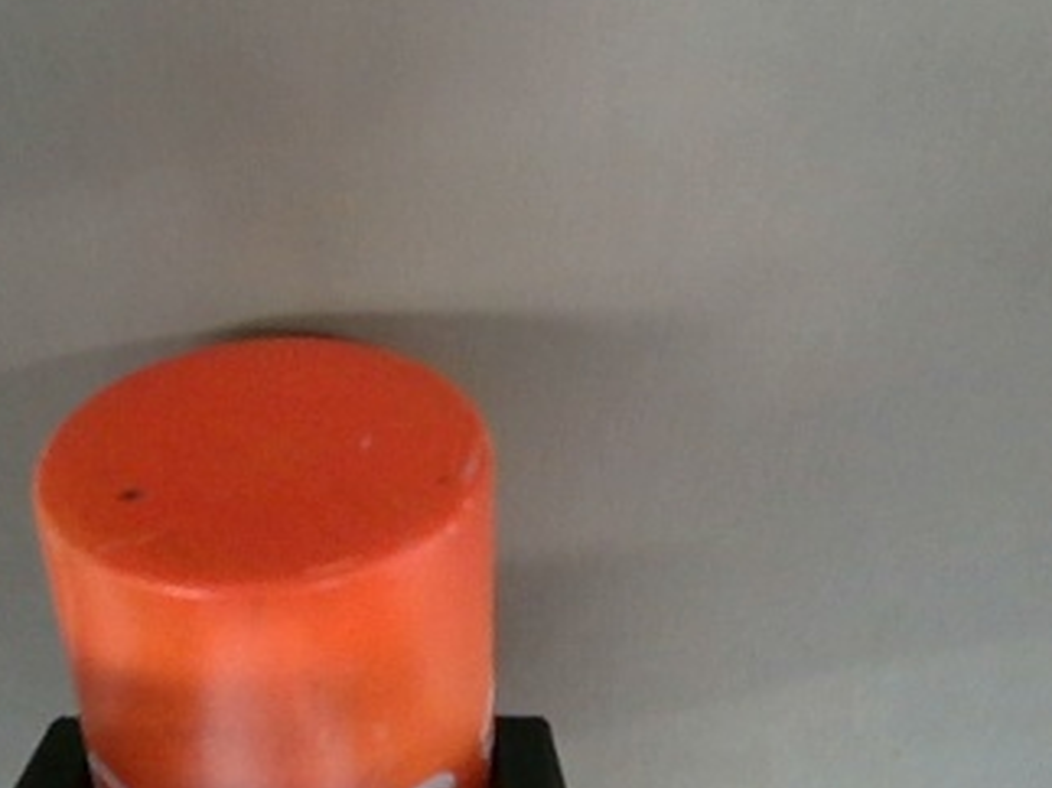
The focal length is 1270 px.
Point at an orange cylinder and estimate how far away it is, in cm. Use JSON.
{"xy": [265, 512], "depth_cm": 11.8}
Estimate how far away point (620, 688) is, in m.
0.180
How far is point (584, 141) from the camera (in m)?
0.143
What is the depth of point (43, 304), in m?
0.150
